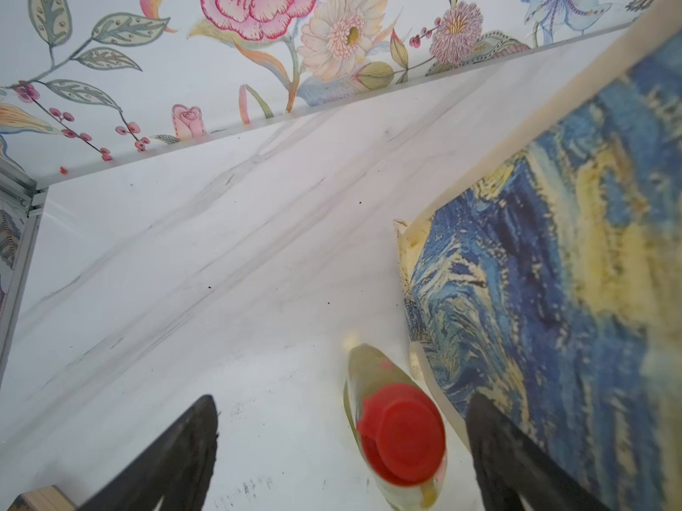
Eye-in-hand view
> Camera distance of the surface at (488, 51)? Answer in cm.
48.5 cm
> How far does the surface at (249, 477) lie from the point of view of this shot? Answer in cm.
26.2 cm
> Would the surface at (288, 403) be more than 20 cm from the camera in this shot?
yes
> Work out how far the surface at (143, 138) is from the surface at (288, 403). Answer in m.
0.430 m
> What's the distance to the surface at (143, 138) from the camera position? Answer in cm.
44.5 cm
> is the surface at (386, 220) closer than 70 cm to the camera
yes
